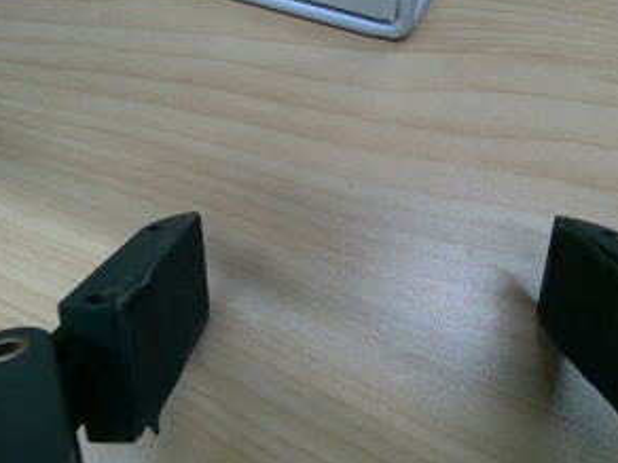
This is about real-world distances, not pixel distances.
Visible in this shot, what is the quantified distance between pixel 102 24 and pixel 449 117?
113 millimetres

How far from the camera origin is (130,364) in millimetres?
64

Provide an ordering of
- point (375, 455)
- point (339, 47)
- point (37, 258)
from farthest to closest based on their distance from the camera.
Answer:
1. point (339, 47)
2. point (37, 258)
3. point (375, 455)

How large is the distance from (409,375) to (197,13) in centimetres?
12.8

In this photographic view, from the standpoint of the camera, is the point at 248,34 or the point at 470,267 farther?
the point at 248,34

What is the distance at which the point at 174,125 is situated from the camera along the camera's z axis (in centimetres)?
13.0

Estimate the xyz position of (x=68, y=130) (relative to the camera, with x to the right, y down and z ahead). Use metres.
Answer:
(-0.066, -0.028, 0.131)

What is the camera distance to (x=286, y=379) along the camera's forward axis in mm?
97

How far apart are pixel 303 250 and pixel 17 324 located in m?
0.066

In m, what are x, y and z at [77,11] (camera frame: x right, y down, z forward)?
(-0.075, -0.072, 0.153)

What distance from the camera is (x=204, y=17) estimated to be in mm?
150

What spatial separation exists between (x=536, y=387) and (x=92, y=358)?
0.084 metres

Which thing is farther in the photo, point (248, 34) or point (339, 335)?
point (248, 34)

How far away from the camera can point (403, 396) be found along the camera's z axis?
0.094m

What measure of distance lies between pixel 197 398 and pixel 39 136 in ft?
0.283

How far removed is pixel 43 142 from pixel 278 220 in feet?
0.230

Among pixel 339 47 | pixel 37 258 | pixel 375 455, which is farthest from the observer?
pixel 339 47

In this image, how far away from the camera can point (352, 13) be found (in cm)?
13.9

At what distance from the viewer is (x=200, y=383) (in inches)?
3.85

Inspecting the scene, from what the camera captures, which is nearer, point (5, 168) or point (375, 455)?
point (375, 455)

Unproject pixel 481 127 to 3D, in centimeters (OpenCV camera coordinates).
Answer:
(4.8, -2.9, 12.5)

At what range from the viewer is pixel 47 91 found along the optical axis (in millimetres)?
138

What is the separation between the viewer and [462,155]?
12.1cm
